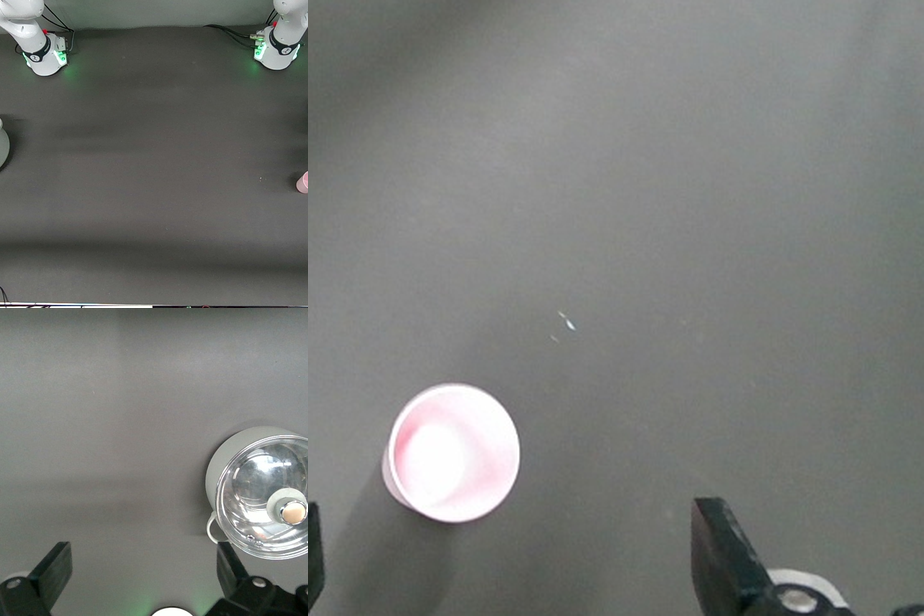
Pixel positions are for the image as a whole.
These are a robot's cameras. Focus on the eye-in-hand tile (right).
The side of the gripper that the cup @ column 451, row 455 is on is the left.
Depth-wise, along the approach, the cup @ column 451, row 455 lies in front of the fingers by 23.9cm.
